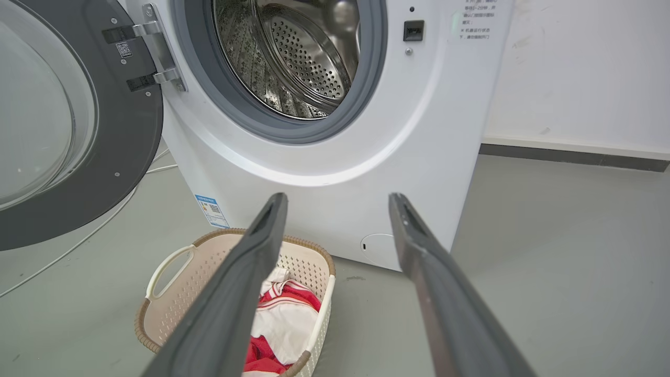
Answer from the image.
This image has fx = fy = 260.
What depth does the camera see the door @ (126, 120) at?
42.9 cm

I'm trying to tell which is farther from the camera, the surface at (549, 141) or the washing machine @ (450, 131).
The surface at (549, 141)

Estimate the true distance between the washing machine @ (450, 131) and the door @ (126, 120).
51.3 cm

